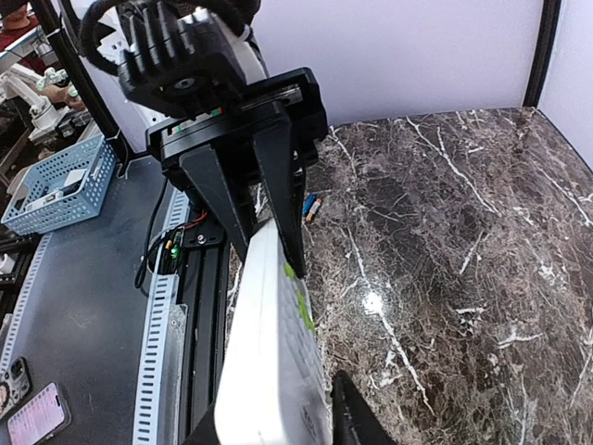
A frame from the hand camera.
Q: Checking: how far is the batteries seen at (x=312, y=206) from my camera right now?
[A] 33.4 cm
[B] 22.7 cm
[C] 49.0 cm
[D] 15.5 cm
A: [C] 49.0 cm
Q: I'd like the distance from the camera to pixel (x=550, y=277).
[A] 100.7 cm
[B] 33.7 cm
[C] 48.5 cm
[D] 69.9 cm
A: [B] 33.7 cm
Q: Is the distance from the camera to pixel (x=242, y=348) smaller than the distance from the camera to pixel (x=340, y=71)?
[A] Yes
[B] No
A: [A] Yes
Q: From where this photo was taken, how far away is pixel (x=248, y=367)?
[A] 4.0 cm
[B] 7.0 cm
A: [B] 7.0 cm
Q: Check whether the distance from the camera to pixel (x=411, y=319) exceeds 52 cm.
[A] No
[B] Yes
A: [A] No
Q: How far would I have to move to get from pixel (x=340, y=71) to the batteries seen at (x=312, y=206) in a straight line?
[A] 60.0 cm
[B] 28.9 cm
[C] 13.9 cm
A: [B] 28.9 cm
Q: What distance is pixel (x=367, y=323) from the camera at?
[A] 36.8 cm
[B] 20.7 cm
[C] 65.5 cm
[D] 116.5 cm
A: [A] 36.8 cm
